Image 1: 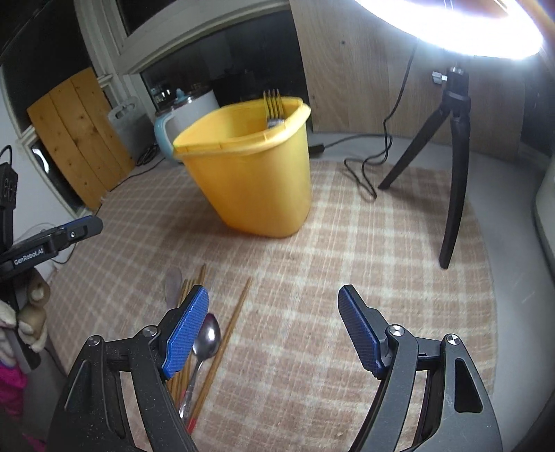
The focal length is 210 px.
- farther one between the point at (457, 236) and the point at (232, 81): the point at (232, 81)
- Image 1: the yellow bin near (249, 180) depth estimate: 19.4 cm
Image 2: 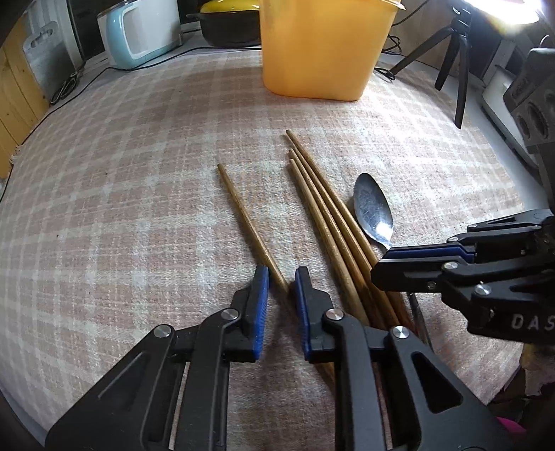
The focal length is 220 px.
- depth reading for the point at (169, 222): 13.7 cm
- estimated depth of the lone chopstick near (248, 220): 13.9 cm
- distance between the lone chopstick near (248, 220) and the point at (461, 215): 19.5 cm
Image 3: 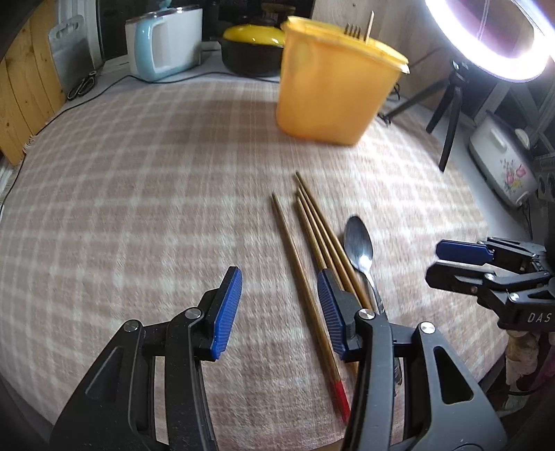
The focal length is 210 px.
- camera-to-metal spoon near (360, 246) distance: 18.5 cm
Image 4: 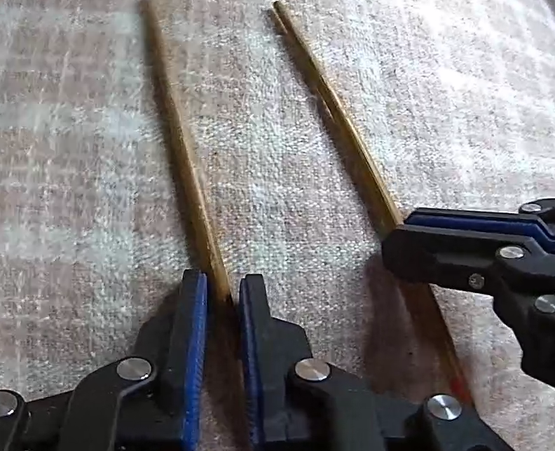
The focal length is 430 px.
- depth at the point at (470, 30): 20.2 cm
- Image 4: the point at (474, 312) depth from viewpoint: 16.4 cm
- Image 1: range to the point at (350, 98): 35.4 cm
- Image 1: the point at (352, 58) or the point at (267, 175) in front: the point at (267, 175)
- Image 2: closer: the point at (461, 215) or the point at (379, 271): the point at (379, 271)
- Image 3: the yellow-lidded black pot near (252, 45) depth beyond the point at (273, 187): 6.4 cm
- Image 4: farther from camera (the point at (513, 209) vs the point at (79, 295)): the point at (513, 209)
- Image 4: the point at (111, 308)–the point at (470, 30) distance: 21.8 cm
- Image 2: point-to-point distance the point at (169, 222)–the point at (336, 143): 15.0 cm
